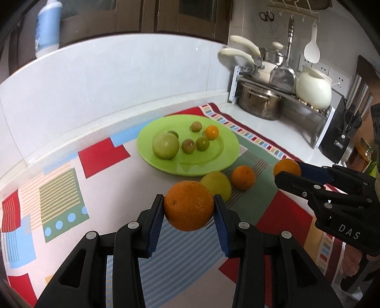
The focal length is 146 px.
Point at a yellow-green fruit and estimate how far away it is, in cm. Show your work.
Position in the image: (217, 183)
Opposite edges: (207, 173), (230, 196)
Apparent size = √((230 - 207)² + (196 - 173)²) = 33 px
Real size ≈ 4.7 cm
Distance from the camera = focal length × real size / apparent size = 146 × 4.7 / 33 = 20.8 cm
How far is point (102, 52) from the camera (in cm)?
19.7
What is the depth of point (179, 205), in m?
0.097
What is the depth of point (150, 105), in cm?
36.2
